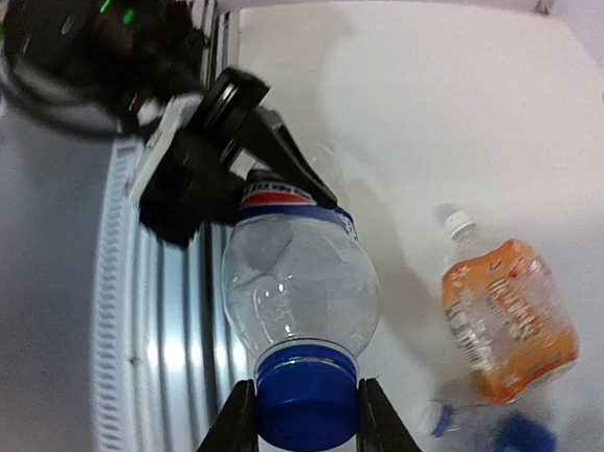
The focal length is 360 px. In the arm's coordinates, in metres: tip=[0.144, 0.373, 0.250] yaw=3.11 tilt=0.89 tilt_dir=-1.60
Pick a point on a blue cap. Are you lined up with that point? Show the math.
Blue cap: pixel (306, 382)
Going straight down, the gripper lands at: (306, 397)
Offset right in the image ≈ 0.000 m
Offset up in the image ≈ 0.005 m
Image right, in the arm's axes = (cos(yaw), sin(yaw)) = (cos(3.11), sin(3.11)) = (-1.000, 0.032)
Image up, in the arm's axes = (-sin(yaw), cos(yaw)) = (-0.032, -1.000)
Move = offset right * image right + offset up * image up = 0.000 * (-1.000, 0.032) + 0.005 * (-0.032, -1.000) = (0.000, -0.005) m
Target = tip + move = (0.144, 0.373) + (0.000, -0.005) = (0.144, 0.368) m
Distance to move = sqrt(0.000^2 + (-0.005)^2) = 0.005 m
Lined up (within 0.02 m)? 0.005 < 0.02, so yes
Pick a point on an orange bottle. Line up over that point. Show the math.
Orange bottle: pixel (511, 324)
Going straight down, the gripper lands at: (306, 397)
Offset right in the image ≈ 0.183 m
Offset up in the image ≈ 0.033 m
Image right, in the arm's axes = (cos(yaw), sin(yaw)) = (cos(3.11), sin(3.11)) = (-1.000, 0.032)
Image up, in the arm's axes = (-sin(yaw), cos(yaw)) = (-0.032, -1.000)
Move = offset right * image right + offset up * image up = 0.183 * (-1.000, 0.032) + 0.033 * (-0.032, -1.000) = (-0.184, -0.027) m
Target = tip + move = (0.144, 0.373) + (-0.184, -0.027) = (-0.040, 0.346) m
Distance to move = sqrt((-0.184)^2 + (-0.027)^2) = 0.186 m
Lined up before the move (within 0.02 m)? 0.186 >= 0.02, so no
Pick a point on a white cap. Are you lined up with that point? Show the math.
White cap: pixel (460, 220)
Going straight down, the gripper lands at: (306, 397)
Offset right in the image ≈ 0.161 m
Offset up in the image ≈ 0.150 m
Image right, in the arm's axes = (cos(yaw), sin(yaw)) = (cos(3.11), sin(3.11)) = (-1.000, 0.032)
Image up, in the arm's axes = (-sin(yaw), cos(yaw)) = (-0.032, -1.000)
Move = offset right * image right + offset up * image up = 0.161 * (-1.000, 0.032) + 0.150 * (-0.032, -1.000) = (-0.166, -0.145) m
Target = tip + move = (0.144, 0.373) + (-0.166, -0.145) = (-0.022, 0.228) m
Distance to move = sqrt((-0.166)^2 + (-0.145)^2) = 0.220 m
Lined up (within 0.02 m)? 0.220 >= 0.02, so no
